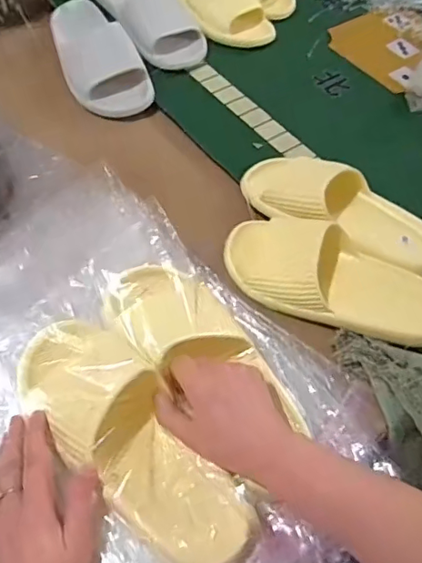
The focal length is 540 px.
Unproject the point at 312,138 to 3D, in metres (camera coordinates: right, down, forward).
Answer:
(0.145, -0.205, 0.761)

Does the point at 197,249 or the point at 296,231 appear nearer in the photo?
the point at 296,231

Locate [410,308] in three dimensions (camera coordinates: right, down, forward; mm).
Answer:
(214, 29, 574)

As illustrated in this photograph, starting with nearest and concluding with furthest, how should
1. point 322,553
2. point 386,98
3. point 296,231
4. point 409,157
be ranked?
point 322,553 → point 296,231 → point 409,157 → point 386,98

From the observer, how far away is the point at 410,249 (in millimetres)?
630

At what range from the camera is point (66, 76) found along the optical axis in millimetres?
793

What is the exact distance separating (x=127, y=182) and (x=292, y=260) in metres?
0.267

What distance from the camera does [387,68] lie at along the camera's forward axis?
879 mm

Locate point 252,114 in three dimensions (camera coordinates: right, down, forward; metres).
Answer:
(0.060, -0.242, 0.770)

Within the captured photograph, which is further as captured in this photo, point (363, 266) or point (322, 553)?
point (363, 266)

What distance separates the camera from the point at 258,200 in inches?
26.12

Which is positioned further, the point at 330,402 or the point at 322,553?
the point at 330,402

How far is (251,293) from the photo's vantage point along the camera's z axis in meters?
0.612

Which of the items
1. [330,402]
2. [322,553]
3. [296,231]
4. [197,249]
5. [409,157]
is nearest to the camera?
[322,553]

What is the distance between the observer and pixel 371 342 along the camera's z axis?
57.4cm

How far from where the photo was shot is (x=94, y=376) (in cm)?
46.2

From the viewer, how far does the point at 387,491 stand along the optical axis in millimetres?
429

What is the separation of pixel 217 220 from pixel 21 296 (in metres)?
0.255

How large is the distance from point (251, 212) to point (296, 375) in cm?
21.9

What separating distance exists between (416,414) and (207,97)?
0.519 metres

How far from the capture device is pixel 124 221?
571mm

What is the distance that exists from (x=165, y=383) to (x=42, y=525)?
5.77 inches

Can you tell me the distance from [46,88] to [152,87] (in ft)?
0.500
